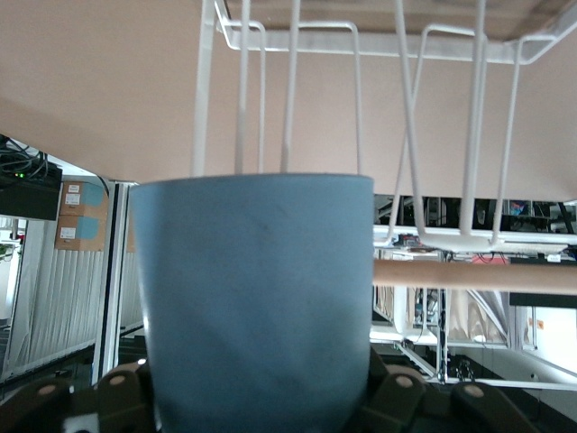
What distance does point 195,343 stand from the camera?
0.315 feet

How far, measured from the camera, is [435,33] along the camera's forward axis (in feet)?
0.831

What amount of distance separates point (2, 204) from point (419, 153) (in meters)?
0.783

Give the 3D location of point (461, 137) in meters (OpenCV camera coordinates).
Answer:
(0.222, -0.108, 0.455)

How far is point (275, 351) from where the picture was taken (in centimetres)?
9.4

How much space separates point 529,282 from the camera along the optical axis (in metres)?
0.169

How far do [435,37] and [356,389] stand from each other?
25.6 cm

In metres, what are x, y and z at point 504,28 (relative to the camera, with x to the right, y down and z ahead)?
(0.150, -0.135, 0.244)

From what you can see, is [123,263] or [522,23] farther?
[123,263]

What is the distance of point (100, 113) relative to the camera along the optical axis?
0.433m

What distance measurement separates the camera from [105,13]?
0.825 ft

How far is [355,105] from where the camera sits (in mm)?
377

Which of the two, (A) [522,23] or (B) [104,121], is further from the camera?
(B) [104,121]

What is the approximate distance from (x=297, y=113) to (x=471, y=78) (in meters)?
0.181

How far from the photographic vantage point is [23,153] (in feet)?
2.115

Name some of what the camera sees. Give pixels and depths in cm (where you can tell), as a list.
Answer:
- white wires [409,135]
- wooden rod [473,275]: 17.1 cm
- cup [257,298]: 9.2 cm

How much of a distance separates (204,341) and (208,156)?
1.777ft

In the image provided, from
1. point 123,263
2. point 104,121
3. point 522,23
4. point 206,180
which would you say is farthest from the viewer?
point 123,263
